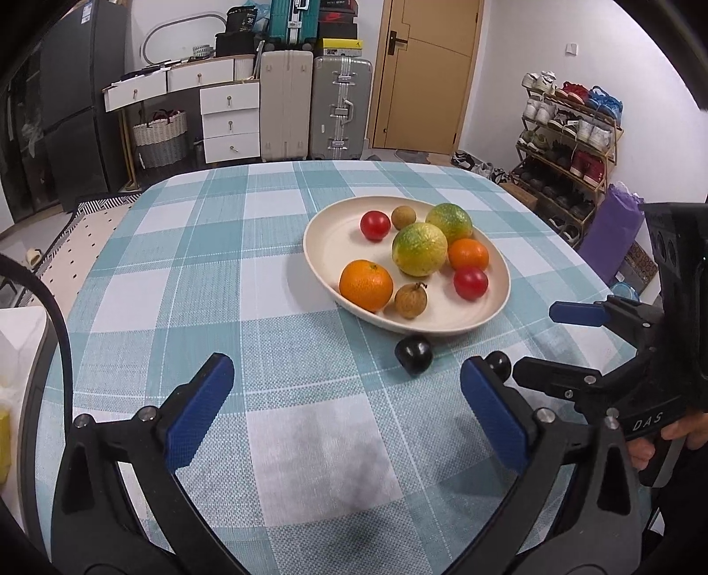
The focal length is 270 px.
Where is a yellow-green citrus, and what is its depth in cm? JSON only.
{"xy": [419, 252], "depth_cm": 27.0}
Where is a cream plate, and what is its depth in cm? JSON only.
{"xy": [332, 242], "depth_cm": 33.6}
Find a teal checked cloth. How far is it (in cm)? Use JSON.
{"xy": [332, 461], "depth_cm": 16.0}
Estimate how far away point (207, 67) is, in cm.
112.7
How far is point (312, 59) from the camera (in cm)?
131.6
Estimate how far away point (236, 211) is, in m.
0.385
